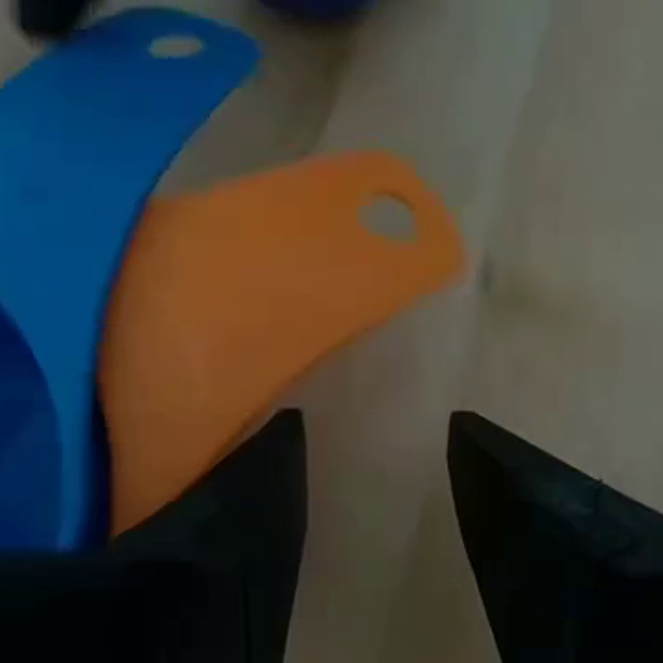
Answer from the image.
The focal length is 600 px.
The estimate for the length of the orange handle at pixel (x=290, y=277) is 66 mm.
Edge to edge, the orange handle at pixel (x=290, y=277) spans 37 mm.
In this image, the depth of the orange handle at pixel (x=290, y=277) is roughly 97 mm.
